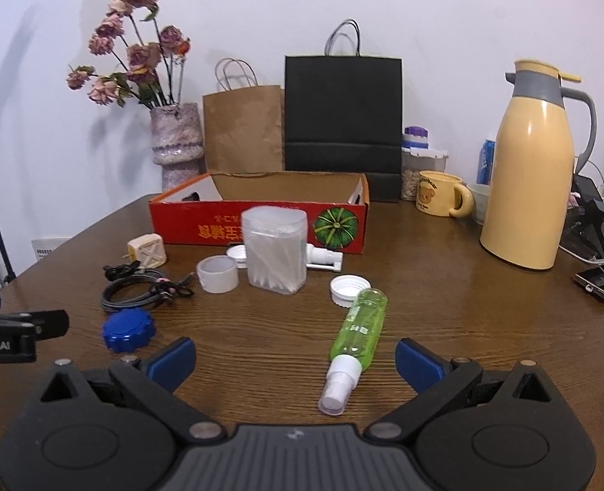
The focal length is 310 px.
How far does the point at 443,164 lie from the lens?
2.059 feet

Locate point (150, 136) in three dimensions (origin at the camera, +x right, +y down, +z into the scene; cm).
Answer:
(-44.1, -32.7, 78.1)

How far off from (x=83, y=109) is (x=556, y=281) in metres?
1.278

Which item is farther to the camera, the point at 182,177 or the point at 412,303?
the point at 182,177

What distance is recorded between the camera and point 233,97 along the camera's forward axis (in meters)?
0.673

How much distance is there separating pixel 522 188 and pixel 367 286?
0.915ft

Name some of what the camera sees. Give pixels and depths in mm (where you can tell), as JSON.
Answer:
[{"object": "white ribbed bottle cap", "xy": [349, 289]}, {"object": "white nozzle", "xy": [341, 381], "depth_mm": 187}]

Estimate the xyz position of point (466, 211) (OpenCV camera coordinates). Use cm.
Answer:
(31.8, -7.1, 53.1)

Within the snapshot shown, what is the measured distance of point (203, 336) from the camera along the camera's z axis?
26.1 centimetres

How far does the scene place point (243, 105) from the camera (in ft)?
2.205

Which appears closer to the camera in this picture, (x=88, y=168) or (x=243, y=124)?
(x=243, y=124)

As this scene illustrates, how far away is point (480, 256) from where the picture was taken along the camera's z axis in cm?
40.8

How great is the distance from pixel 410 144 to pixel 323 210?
359 millimetres

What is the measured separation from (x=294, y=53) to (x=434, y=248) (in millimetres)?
574

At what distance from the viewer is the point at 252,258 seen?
0.328m

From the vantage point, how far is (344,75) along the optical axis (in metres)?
0.577

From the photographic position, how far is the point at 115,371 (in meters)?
0.071
